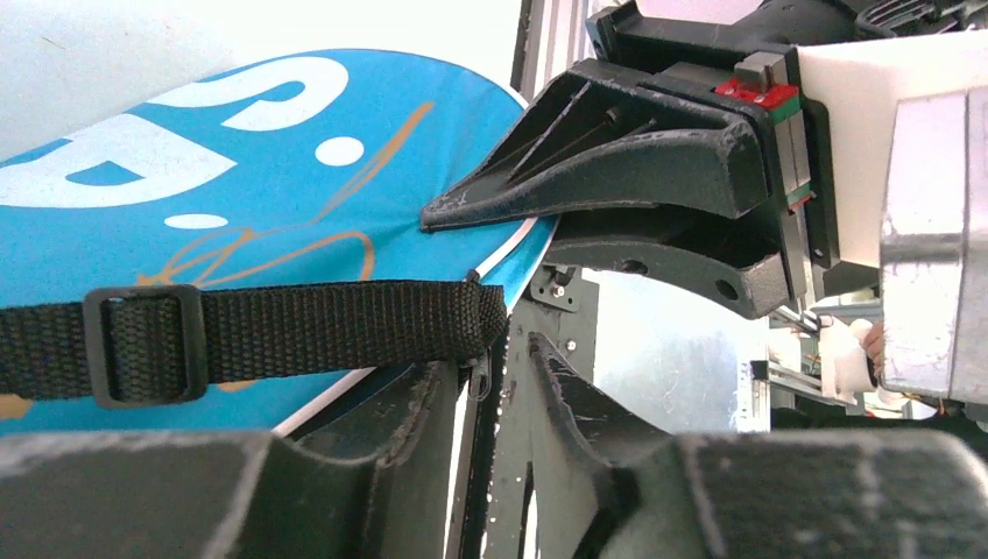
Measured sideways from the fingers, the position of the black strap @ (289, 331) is 1.7 inches left.
